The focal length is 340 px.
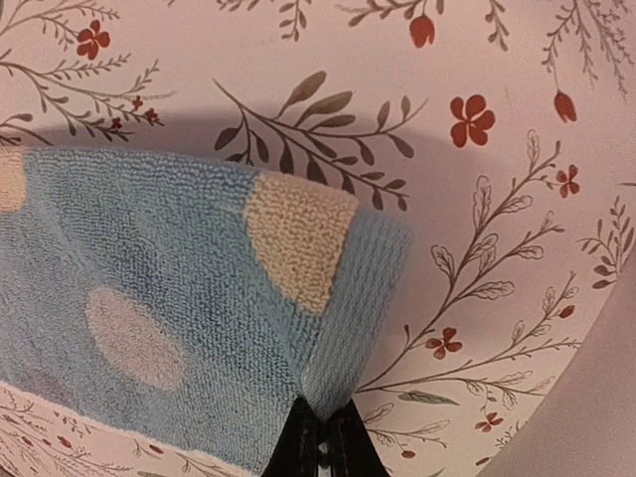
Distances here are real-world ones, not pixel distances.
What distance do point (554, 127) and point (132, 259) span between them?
5.71 inches

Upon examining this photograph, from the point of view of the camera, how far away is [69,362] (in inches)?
4.53

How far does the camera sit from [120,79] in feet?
0.289

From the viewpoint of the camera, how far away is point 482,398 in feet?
0.415

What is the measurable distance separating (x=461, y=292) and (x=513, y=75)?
0.076m

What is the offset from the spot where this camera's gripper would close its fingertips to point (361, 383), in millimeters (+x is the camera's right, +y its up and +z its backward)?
(15, -4, -29)

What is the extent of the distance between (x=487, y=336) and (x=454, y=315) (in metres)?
0.020

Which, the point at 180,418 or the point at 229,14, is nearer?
the point at 229,14

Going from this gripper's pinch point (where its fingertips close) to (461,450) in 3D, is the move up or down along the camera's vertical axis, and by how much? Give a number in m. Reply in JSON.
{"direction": "down", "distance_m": 0.057}

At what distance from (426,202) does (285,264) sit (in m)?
0.048

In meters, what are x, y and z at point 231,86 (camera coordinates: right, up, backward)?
(-0.026, 0.044, -0.090)

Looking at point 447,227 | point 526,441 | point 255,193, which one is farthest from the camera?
point 526,441

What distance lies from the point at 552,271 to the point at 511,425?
0.087m

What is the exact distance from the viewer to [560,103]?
0.090 meters

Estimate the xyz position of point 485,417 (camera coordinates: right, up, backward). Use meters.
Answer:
(0.078, -0.085, -0.131)

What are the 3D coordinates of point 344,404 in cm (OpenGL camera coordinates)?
(0.7, -4.6, -8.4)

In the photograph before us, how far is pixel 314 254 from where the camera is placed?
0.084 metres

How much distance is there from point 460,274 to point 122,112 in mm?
124

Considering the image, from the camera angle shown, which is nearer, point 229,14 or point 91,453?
point 229,14

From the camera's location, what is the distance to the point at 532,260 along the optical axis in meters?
0.107

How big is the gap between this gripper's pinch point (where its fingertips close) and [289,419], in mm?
19

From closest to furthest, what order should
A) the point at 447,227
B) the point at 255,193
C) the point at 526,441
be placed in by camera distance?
1. the point at 255,193
2. the point at 447,227
3. the point at 526,441

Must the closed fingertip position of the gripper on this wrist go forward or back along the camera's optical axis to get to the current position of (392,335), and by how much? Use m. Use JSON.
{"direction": "forward", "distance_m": 0.022}

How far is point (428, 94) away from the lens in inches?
3.58

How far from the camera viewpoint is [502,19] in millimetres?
82

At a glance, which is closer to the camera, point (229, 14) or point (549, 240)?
point (229, 14)

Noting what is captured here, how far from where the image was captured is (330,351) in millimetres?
92
